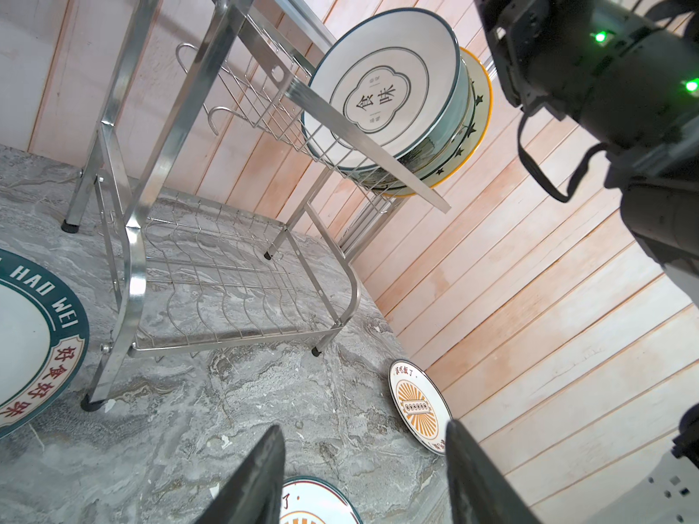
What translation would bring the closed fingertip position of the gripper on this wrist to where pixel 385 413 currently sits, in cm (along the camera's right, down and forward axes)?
(6.2, 21.1, 44.3)

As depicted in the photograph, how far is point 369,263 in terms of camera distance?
36.08 inches

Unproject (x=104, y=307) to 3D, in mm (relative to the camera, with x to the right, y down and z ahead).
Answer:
(-280, 49, 353)

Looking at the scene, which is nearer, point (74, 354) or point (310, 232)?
point (74, 354)

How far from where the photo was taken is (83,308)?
12.45 inches

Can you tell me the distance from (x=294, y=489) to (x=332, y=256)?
56.2cm

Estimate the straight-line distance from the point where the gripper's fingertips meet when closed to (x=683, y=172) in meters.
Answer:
0.220

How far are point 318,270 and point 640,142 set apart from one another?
24.57 inches

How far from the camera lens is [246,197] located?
670 mm

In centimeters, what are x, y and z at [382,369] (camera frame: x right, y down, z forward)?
(7.1, 21.6, 62.1)

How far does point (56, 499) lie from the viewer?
233 mm

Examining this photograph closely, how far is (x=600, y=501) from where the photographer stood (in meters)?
0.545

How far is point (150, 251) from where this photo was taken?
447mm

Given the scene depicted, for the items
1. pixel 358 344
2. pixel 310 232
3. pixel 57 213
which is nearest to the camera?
pixel 57 213

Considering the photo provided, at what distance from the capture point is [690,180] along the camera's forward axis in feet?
0.514

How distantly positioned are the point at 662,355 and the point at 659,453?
170 mm

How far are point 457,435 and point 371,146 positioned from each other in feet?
0.660

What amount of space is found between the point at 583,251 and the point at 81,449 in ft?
2.754

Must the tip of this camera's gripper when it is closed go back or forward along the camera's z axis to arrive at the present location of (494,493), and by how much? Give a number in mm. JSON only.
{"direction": "back", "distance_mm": 32}

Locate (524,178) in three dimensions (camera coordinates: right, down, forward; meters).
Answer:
(0.430, -0.191, 0.698)

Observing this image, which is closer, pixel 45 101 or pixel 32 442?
pixel 32 442

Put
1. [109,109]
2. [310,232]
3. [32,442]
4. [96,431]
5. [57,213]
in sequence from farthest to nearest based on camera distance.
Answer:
[310,232] > [57,213] > [109,109] > [96,431] > [32,442]

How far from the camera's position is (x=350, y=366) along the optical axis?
0.563 meters

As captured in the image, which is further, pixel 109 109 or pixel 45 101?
pixel 45 101

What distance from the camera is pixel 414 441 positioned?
535 millimetres

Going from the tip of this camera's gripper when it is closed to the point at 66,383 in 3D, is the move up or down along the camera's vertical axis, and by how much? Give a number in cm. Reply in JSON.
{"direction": "down", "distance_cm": 4.5}

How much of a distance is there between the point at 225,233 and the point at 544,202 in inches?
27.98
